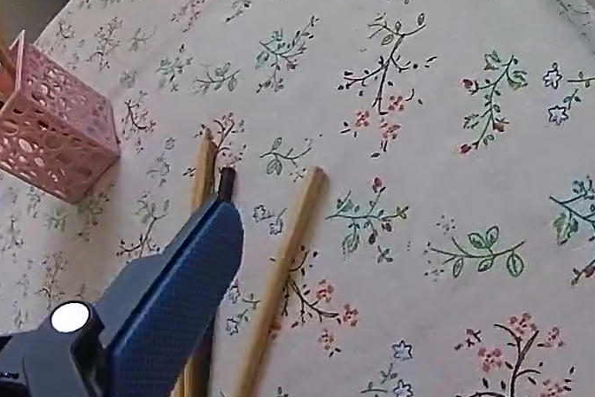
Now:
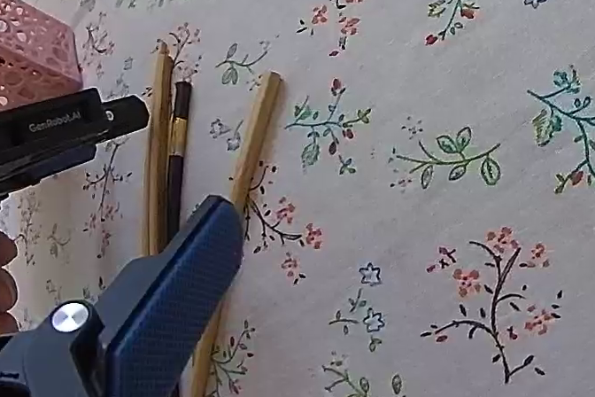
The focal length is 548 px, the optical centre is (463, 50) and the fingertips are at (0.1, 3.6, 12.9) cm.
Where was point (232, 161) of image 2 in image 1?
[274, 244]
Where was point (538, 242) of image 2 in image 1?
[554, 325]
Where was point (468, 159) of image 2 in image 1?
[495, 254]
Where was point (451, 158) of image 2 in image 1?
[480, 252]
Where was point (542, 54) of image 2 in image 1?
[563, 165]
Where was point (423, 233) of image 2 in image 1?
[452, 316]
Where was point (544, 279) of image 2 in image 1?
[559, 357]
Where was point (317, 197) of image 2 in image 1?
[355, 281]
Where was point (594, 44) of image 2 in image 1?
out of view
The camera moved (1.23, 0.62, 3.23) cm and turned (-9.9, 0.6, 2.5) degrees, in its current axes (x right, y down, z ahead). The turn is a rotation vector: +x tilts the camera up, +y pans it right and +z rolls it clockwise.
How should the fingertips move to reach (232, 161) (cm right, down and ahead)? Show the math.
Match in image 1: (274, 244)
Lens distortion: large, but it mostly cancels out here
With the camera's turn undone = (274, 244) rotated by (9.9, -0.6, -2.5) degrees = (283, 151)
Disparity in x = 283 - 232 = 51 px
Pixels from centre = 283 - 463 = -180 px
Depth = (focal length · move right - pixels from centre · move ahead) / disparity = (548 · 1.23 - (-180) · 3.23) / 51 = (674.04 - (-581.4)) / 51 = 1255.44 / 51 = 24.6 cm
Right of the camera ≈ -11.3 cm
Down from the camera ≈ 5.4 cm
Offset = (right, down, depth) - fingertips = (-11.3, 5.4, 24.6) - (0.1, 3.6, 12.9) = (-11.4, 1.8, 11.7) cm
Would the fingertips close on that exact spot? no
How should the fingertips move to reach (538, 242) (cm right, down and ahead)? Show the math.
Match in image 1: (554, 325)
Lens distortion: too large to triangulate
Depth by eye ≈ 18.3 cm
Right of the camera ≈ 2.7 cm
Down from the camera ≈ 6.8 cm
Offset = (right, down, depth) - fingertips = (2.7, 6.8, 18.3) - (0.1, 3.6, 12.9) = (2.6, 3.2, 5.4) cm
Would the fingertips close on that exact spot? no
